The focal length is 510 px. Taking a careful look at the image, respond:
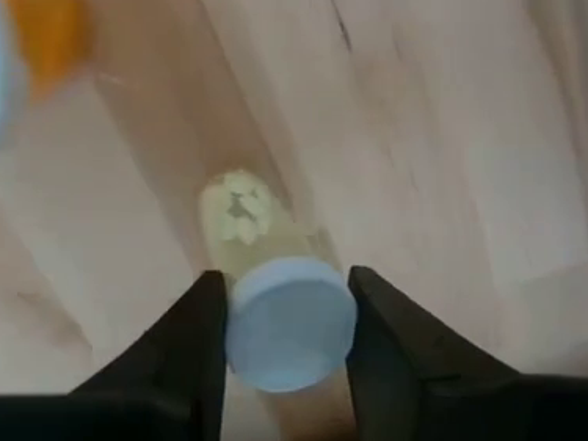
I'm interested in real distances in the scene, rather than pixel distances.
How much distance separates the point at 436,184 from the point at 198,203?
0.07 m

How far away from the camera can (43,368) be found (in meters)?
0.16

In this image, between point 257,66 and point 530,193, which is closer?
point 257,66

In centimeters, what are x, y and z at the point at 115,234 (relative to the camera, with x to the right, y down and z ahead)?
(-5.4, 0.4, 14.7)

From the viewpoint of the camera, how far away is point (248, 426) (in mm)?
185

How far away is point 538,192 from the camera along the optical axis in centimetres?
16.1

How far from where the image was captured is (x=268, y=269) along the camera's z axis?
0.09 m

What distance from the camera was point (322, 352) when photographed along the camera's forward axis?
0.09m

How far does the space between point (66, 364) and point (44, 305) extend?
0.03 m

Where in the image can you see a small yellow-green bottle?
[259, 236]

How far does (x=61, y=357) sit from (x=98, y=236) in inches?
1.91

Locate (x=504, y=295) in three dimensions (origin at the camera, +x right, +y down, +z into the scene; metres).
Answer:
(0.067, 0.024, 0.175)

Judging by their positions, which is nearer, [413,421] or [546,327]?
[413,421]

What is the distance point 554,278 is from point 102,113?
0.490 ft

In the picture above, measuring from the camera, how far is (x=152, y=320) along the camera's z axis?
0.16m

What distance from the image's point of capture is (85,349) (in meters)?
0.16

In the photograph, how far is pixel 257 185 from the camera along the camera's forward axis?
13.9 centimetres

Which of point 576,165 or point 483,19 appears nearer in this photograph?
point 483,19
